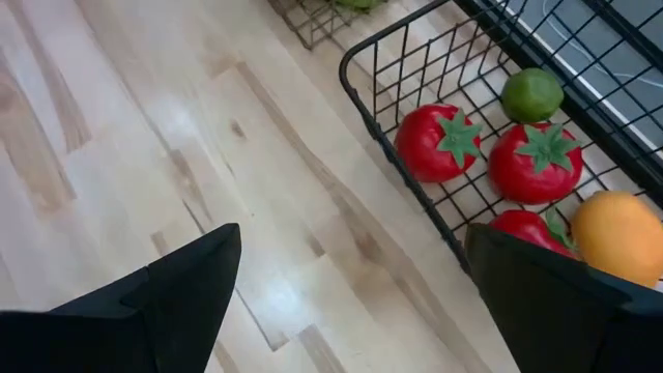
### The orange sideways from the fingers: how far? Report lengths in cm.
Right 20.6 centimeters

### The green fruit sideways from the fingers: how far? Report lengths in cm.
Right 17.0 centimeters

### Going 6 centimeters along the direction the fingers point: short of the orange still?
Yep

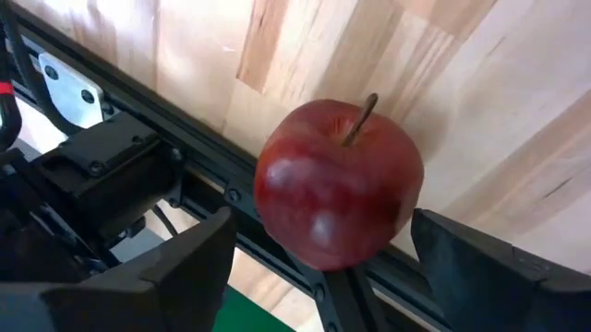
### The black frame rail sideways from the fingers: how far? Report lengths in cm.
Left 9.0 centimeters

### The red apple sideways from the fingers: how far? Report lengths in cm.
Right 0.4 centimeters

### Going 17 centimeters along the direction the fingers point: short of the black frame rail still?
Nope

